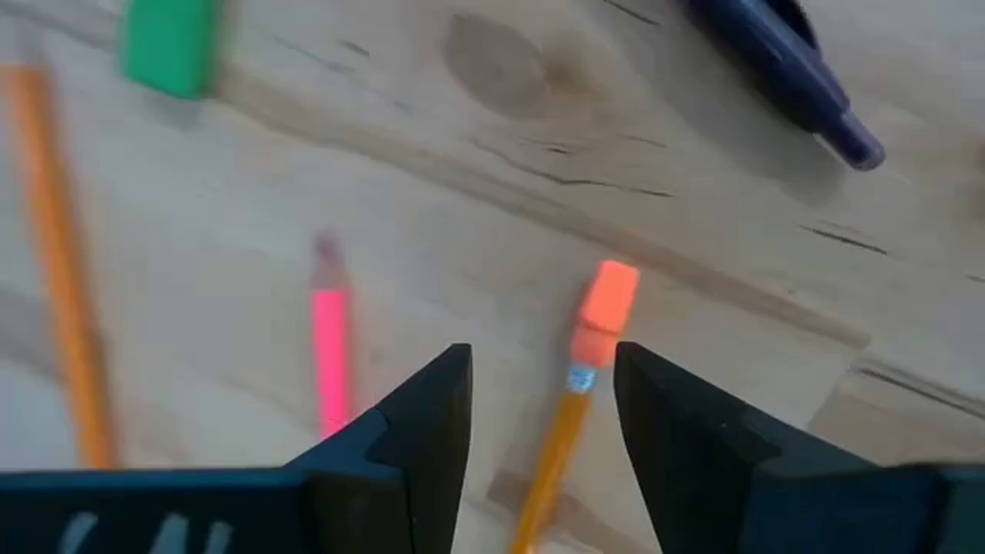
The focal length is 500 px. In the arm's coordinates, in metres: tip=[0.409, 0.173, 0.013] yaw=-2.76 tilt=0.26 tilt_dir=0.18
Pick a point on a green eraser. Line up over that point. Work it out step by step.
Green eraser: pixel (174, 39)
Where the gripper would land: (561, 331)
Offset right in the picture ≈ -0.094 m
Offset up in the picture ≈ 0.068 m
Picture right, in the arm's axes = (cos(yaw), sin(yaw)) = (cos(-2.76), sin(-2.76)) = (-0.928, -0.372)
Picture up, in the arm's axes = (-sin(yaw), cos(yaw)) = (0.372, -0.928)
Move = offset right · picture right + offset up · picture up = -0.094 · (-0.928, -0.372) + 0.068 · (0.372, -0.928) = (0.113, -0.028) m
New position = tip + move = (0.409, 0.173) + (0.113, -0.028) = (0.522, 0.145) m
Distance to move = √(0.113² + (-0.028)²) = 0.116 m
Lined up before the move (within 0.02 m)? 0.116 ≥ 0.02, so no
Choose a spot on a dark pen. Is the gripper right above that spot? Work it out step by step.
Dark pen: pixel (785, 70)
Where the gripper would land: (561, 331)
Offset right in the picture ≈ 0.041 m
Offset up in the picture ≈ 0.060 m
Picture right, in the arm's axes = (cos(yaw), sin(yaw)) = (cos(-2.76), sin(-2.76)) = (-0.928, -0.372)
Picture up, in the arm's axes = (-sin(yaw), cos(yaw)) = (0.372, -0.928)
Move = offset right · picture right + offset up · picture up = 0.041 · (-0.928, -0.372) + 0.060 · (0.372, -0.928) = (-0.016, -0.071) m
New position = tip + move = (0.409, 0.173) + (-0.016, -0.071) = (0.393, 0.102) m
Distance to move = √((-0.016)² + (-0.071)²) = 0.073 m
Lined up (within 0.02 m)? 0.073 ≥ 0.02, so no
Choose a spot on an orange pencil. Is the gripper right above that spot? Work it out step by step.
Orange pencil: pixel (584, 357)
Where the gripper would land: (561, 331)
Offset right in the picture ≈ 0.006 m
Offset up in the picture ≈ -0.006 m
Picture right, in the arm's axes = (cos(yaw), sin(yaw)) = (cos(-2.76), sin(-2.76)) = (-0.928, -0.372)
Picture up, in the arm's axes = (-sin(yaw), cos(yaw)) = (0.372, -0.928)
Move = offset right · picture right + offset up · picture up = 0.006 · (-0.928, -0.372) + (-0.006) · (0.372, -0.928) = (-0.008, 0.003) m
New position = tip + move = (0.409, 0.173) + (-0.008, 0.003) = (0.401, 0.176) m
Distance to move = √((-0.008)² + 0.003²) = 0.009 m
Lined up (within 0.02 m)? 0.009 < 0.02, so yes
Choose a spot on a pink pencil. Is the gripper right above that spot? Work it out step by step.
Pink pencil: pixel (327, 342)
Where the gripper would land: (561, 331)
Offset right in the picture ≈ -0.064 m
Offset up in the picture ≈ -0.009 m
Picture right, in the arm's axes = (cos(yaw), sin(yaw)) = (cos(-2.76), sin(-2.76)) = (-0.928, -0.372)
Picture up, in the arm's axes = (-sin(yaw), cos(yaw)) = (0.372, -0.928)
Move = offset right · picture right + offset up · picture up = -0.064 · (-0.928, -0.372) + (-0.009) · (0.372, -0.928) = (0.056, 0.032) m
New position = tip + move = (0.409, 0.173) + (0.056, 0.032) = (0.465, 0.205) m
Distance to move = √(0.056² + 0.032²) = 0.064 m
Lined up (within 0.02 m)? 0.064 ≥ 0.02, so no
